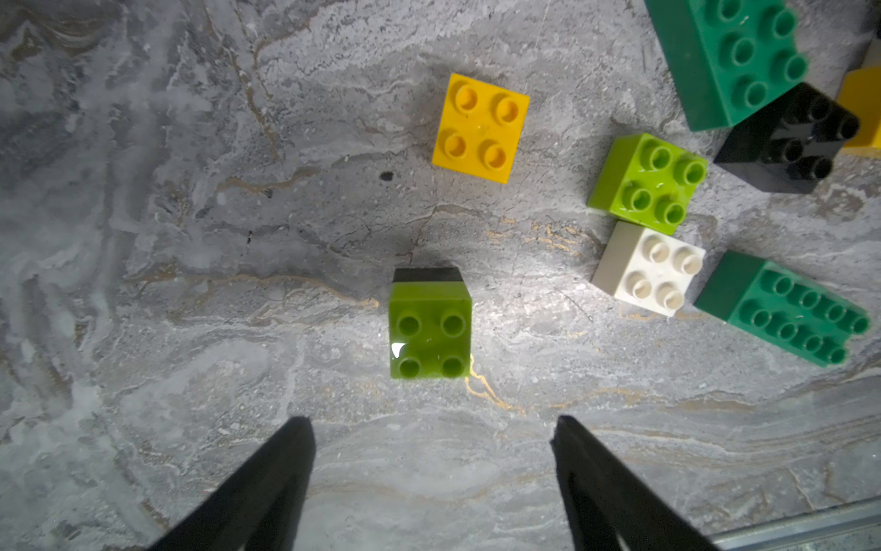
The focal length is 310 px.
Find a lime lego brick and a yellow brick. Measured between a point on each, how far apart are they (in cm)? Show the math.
Lime lego brick: pixel (653, 175), depth ≈ 12.8 cm
Yellow brick: pixel (484, 111), depth ≈ 11.8 cm
Offset across the image ≈ 7.4 cm
Depth offset = 12.8 - 11.8 = 1.0 cm
Distance = sqrt(offset across the image^2 + depth offset^2) = sqrt(7.4^2 + 1.0^2) = 7.5 cm
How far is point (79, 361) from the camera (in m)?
0.153
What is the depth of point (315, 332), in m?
0.157
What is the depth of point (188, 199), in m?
0.138
